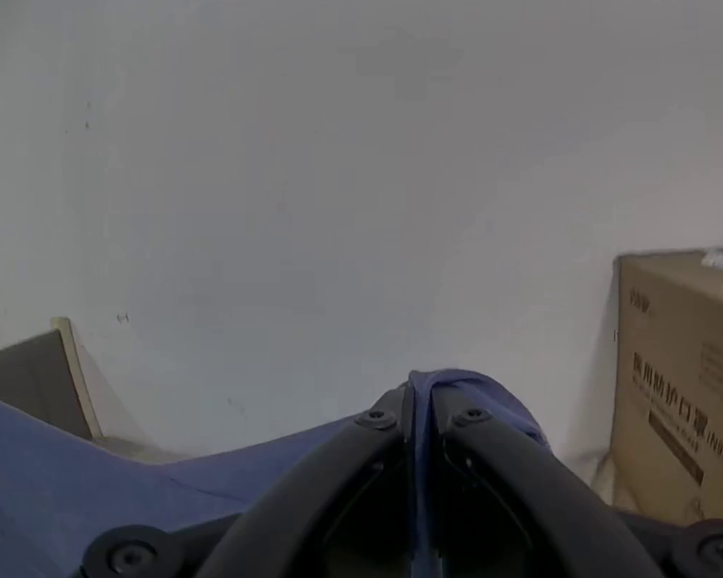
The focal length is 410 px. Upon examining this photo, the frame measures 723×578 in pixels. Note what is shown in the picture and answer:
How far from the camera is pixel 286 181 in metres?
0.865

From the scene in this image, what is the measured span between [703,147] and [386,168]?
0.729m

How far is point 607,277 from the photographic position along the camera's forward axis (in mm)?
767

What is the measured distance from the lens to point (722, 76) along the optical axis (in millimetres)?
584

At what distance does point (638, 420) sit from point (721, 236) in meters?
0.470

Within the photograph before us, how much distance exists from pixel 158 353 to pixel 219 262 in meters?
0.348

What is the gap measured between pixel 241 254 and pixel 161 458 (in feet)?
2.193

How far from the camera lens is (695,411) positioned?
0.461 metres

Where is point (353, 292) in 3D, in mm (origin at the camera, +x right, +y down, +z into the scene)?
(-18, 7, 889)

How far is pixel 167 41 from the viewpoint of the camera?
0.857 metres

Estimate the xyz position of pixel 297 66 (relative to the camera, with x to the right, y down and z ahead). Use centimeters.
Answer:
(-15.7, -48.0, 80.3)

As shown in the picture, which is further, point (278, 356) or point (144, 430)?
point (144, 430)

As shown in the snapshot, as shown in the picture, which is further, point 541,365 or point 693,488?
point 541,365

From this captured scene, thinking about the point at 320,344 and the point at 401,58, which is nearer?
the point at 401,58

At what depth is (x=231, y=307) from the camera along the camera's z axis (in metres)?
0.963

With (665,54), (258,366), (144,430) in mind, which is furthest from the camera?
(144,430)

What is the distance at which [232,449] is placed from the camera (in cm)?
106.6

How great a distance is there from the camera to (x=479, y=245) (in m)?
0.810

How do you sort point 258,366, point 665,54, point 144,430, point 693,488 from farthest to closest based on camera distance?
point 144,430
point 258,366
point 665,54
point 693,488

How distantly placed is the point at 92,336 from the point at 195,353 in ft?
1.329

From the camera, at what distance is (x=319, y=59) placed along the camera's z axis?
0.789 metres

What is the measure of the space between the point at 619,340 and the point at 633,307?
0.125m

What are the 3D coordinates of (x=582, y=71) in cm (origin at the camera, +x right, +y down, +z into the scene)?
(45.3, -44.5, 67.4)
